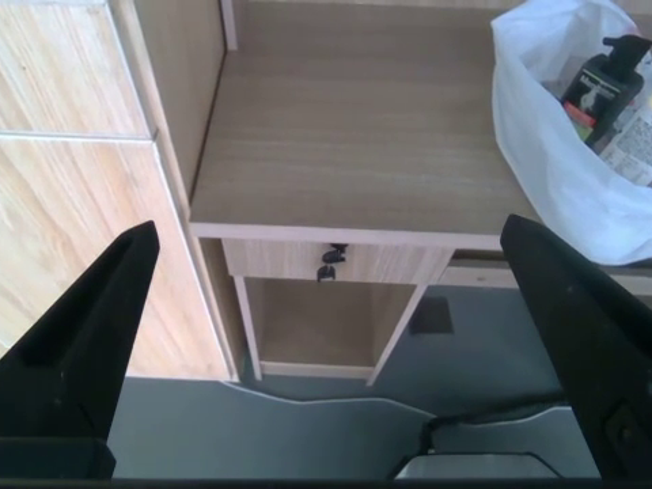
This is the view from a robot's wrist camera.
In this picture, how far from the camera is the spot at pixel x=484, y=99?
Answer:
666 mm
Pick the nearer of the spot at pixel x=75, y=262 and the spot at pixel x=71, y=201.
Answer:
the spot at pixel x=71, y=201
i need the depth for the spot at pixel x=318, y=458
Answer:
1039 mm
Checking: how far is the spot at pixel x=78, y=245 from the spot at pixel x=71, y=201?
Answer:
93 mm
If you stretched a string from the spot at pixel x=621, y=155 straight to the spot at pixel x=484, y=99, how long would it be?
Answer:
203 mm
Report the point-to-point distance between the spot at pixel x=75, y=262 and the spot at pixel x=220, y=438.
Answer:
629 mm
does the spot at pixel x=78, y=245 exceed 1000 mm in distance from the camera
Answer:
no
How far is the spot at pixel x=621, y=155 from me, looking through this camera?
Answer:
524 mm
